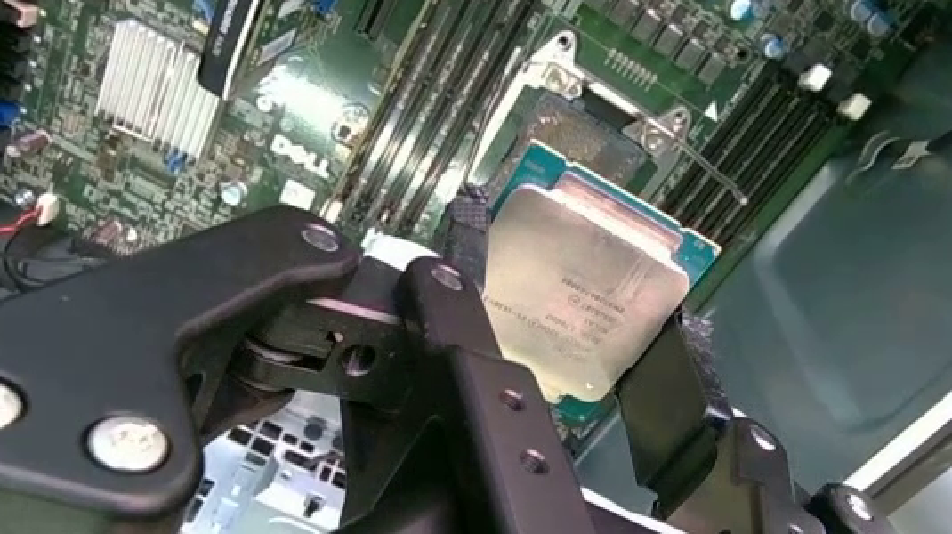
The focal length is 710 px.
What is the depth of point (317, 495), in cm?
30.6
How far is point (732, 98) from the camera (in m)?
0.281
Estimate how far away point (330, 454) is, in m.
0.398
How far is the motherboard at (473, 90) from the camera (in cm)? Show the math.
Actual span ≈ 35.4 cm
Opposite edges: (25, 90), (888, 90)
Span in pixels = 888 - 25 = 863 px
Distance from the camera = focal length × actual span / span in pixels = 710 × 35.4 / 863 = 29.1 cm
